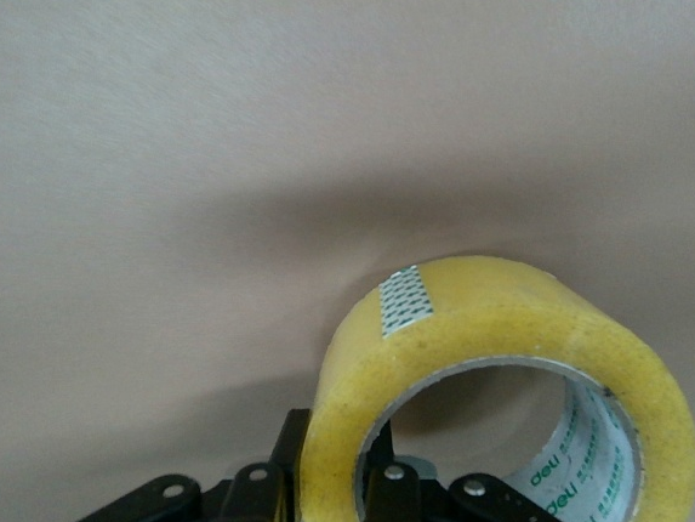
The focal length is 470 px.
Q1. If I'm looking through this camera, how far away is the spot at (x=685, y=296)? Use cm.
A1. 18.0 centimetres

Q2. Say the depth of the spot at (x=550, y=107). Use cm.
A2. 15.7 centimetres

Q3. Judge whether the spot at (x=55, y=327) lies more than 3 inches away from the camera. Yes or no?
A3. Yes

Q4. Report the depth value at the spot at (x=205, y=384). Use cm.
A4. 17.4 centimetres

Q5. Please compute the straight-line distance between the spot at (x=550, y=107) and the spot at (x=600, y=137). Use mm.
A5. 22 millimetres

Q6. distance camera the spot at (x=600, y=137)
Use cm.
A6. 16.1 centimetres

